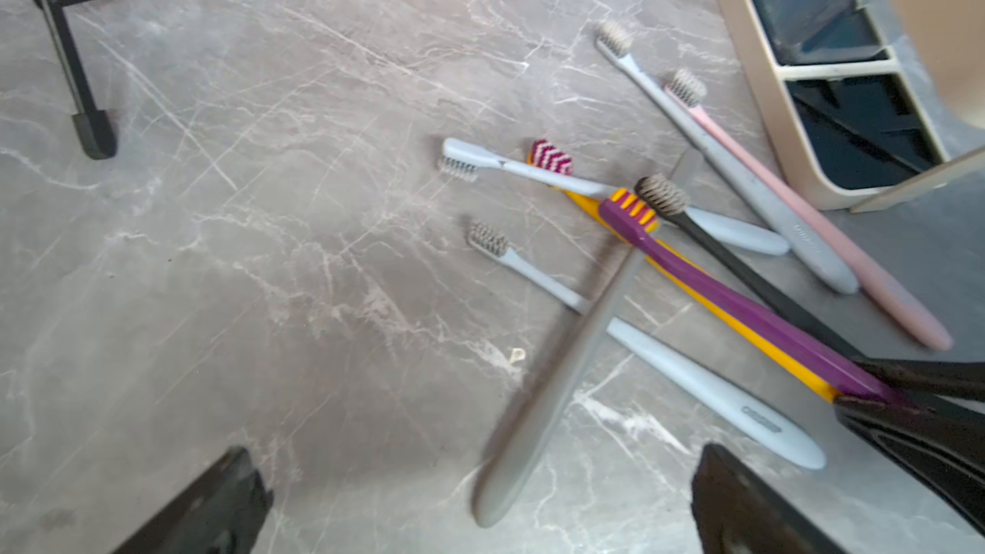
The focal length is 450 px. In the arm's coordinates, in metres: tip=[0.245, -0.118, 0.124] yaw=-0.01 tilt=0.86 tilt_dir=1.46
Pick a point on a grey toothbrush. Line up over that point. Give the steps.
Grey toothbrush: at (508, 472)
Where the gripper would land: (449, 440)
Offset right in the picture ≈ 0.025 m
Offset up in the picture ≈ -0.012 m
Picture right, in the arm's axes = (cos(yaw), sin(yaw)) = (cos(-0.01), sin(-0.01)) = (1.000, -0.010)
Picture up, in the arm's axes = (-sin(yaw), cos(yaw)) = (0.010, 1.000)
Move = offset right × picture right + offset up × picture up = 0.025 × (1.000, -0.010) + (-0.012) × (0.010, 1.000) = (0.025, -0.012) m
New position = tip + move = (0.245, -0.118) + (0.025, -0.012) = (0.270, -0.130) m
Length of the move = √(0.025² + (-0.012)²) = 0.028 m
Lined up before the move (within 0.02 m)? 0.028 ≥ 0.02, so no
